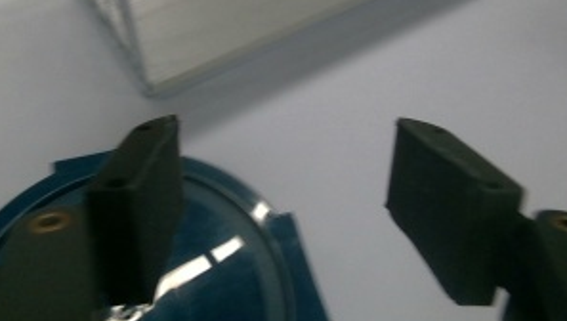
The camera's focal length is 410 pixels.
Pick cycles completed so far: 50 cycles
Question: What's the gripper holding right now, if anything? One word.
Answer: Nothing

Question: Depth of the blue lid at (237, 293) from the viewer?
Answer: 225 millimeters

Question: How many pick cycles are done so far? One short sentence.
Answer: 50 pick cycles are done so far.

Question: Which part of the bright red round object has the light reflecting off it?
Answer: It's dark blue, not red; the glare is on its top.

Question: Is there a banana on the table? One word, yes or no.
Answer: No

